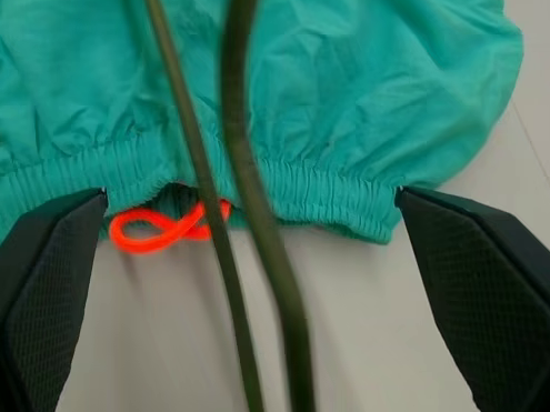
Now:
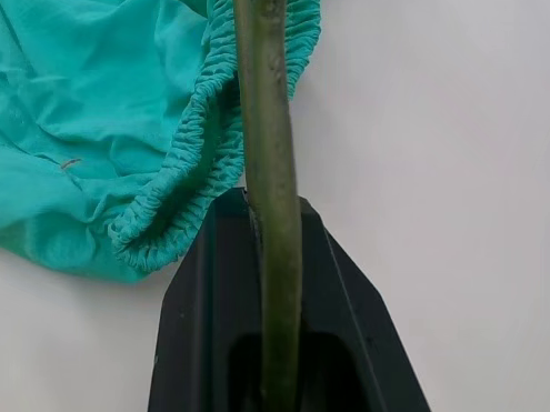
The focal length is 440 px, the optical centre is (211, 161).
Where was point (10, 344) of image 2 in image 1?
out of view
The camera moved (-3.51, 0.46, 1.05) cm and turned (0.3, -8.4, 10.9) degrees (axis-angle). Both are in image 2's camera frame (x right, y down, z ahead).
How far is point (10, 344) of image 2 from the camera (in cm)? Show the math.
In image 1: out of view, so can't triangulate
Estimated depth ≈ 12.1 cm
